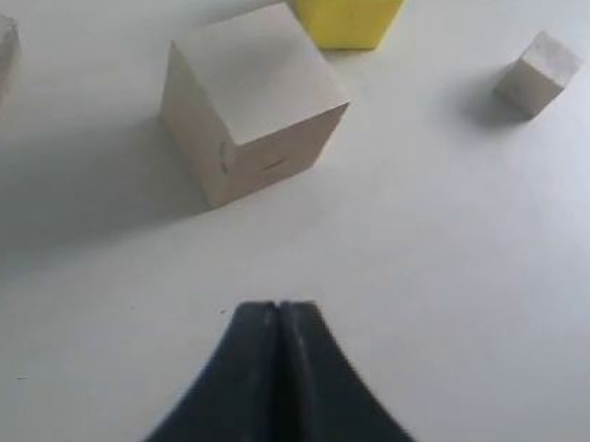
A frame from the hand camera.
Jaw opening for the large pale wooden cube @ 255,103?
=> approx. 10.8 centimeters
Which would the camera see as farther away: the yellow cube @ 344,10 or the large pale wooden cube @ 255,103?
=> the yellow cube
